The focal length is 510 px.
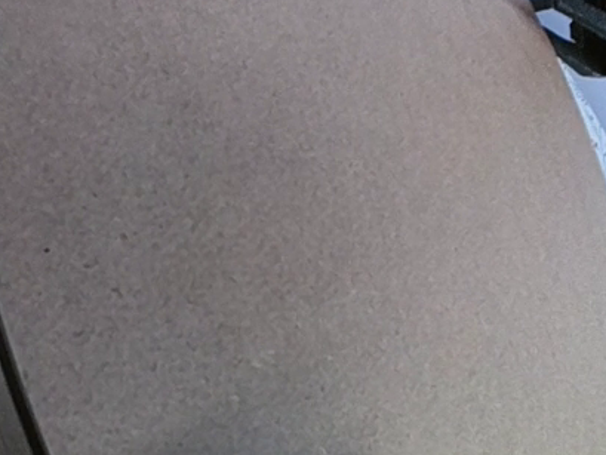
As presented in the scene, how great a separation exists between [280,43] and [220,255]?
0.218ft

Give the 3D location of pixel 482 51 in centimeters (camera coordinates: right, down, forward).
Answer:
(8.0, -7.8, 20.5)

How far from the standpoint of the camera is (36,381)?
0.074 metres

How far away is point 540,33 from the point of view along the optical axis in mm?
263

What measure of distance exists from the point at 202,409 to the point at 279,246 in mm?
40

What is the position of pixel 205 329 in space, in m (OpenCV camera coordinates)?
(-0.019, 0.020, 0.094)

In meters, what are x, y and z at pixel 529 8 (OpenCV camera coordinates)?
(0.140, -0.135, 0.270)

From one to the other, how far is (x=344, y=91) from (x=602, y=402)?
0.168 meters

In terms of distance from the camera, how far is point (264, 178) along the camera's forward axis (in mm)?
115

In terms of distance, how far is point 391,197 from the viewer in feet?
0.456

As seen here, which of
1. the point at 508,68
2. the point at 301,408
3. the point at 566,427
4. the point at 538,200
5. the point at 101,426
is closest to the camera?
the point at 101,426

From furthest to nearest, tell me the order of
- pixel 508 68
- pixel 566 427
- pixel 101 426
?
pixel 508 68, pixel 566 427, pixel 101 426

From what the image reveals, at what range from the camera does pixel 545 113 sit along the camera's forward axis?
22.6 cm

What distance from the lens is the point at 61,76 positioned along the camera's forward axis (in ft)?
0.309

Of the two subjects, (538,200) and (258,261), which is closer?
(258,261)

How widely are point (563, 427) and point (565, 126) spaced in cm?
15.2

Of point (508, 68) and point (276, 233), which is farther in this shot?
point (508, 68)

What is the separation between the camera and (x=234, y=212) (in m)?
0.107

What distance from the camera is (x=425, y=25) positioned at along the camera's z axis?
185mm

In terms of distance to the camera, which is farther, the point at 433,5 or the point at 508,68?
the point at 508,68

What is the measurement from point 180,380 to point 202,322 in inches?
0.48

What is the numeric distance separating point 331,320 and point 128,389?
49mm

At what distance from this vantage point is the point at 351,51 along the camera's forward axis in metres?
0.152
